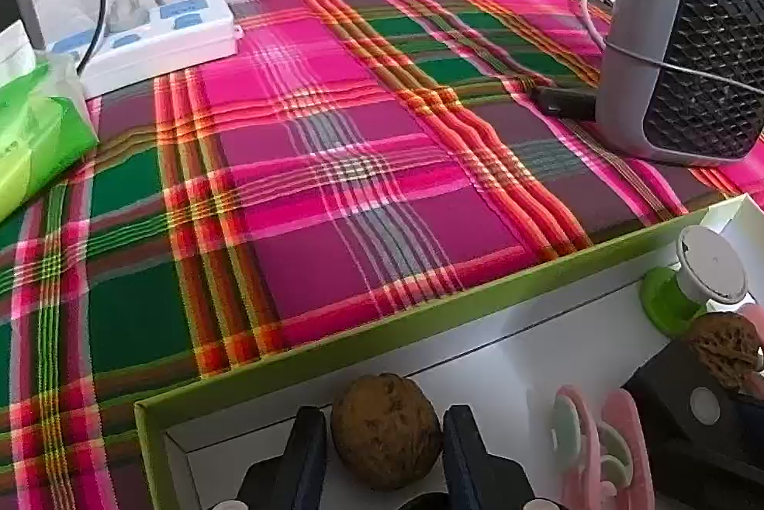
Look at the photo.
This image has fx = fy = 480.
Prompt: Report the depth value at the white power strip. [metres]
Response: roughly 0.236 metres

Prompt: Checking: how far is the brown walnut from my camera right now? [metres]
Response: roughly 0.108 metres

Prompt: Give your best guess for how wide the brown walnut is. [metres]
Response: roughly 0.027 metres

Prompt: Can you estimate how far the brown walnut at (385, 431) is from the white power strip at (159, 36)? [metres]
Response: roughly 0.268 metres

